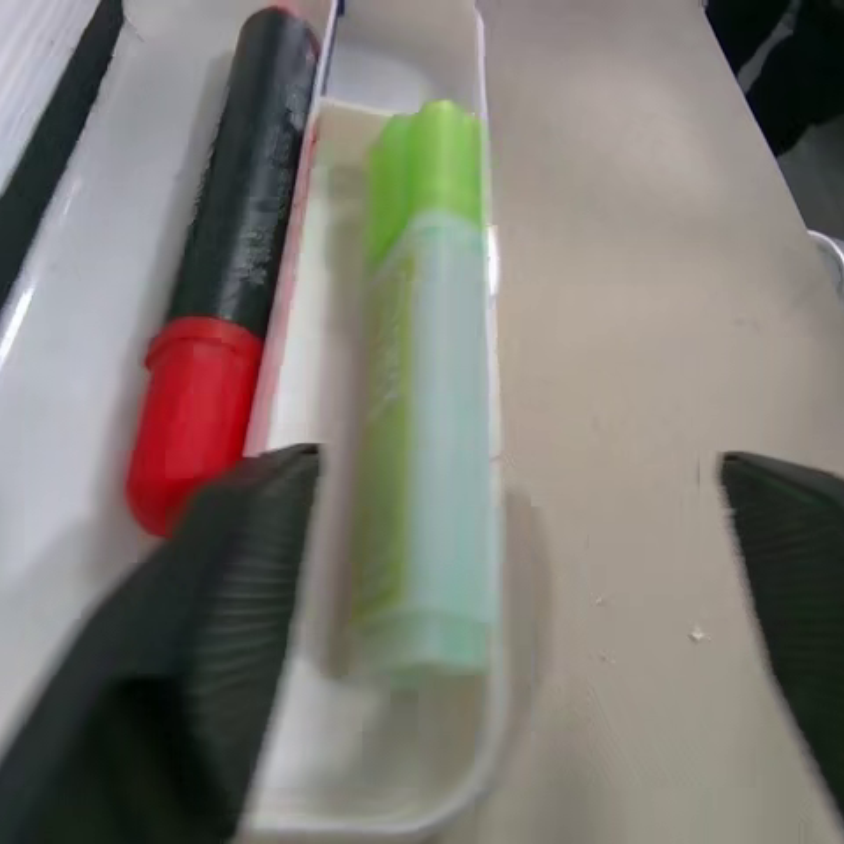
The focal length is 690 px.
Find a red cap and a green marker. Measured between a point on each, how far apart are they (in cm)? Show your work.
Red cap: at (194, 414), depth ≈ 10.5 cm
Green marker: at (422, 440), depth ≈ 10.7 cm
Offset across the image ≈ 3.5 cm
Depth offset = 10.7 - 10.5 = 0.2 cm
Total distance = √(offset across the image² + depth offset²) = √(3.5² + 0.2²) = 3.5 cm
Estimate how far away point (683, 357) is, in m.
0.16
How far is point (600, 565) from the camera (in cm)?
12.5
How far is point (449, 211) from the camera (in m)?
0.13
